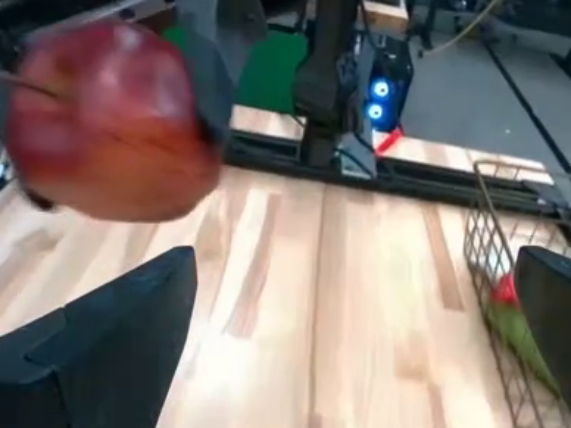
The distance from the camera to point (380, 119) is 2167 mm.
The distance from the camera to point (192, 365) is 428 mm.
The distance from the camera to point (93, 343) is 69 mm.
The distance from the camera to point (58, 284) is 477 mm.
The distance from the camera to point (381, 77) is 2092 mm.
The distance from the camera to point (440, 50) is 3644 mm.
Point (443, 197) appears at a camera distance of 666 mm.
